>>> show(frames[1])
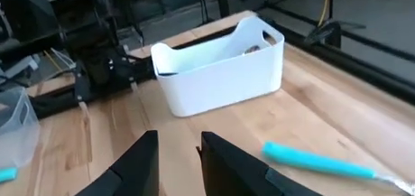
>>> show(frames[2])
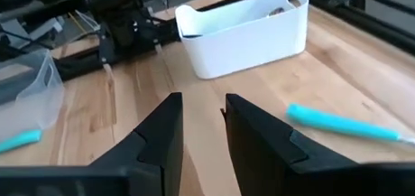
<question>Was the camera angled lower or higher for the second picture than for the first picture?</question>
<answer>Lower</answer>
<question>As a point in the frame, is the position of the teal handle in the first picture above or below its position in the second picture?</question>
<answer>Below</answer>
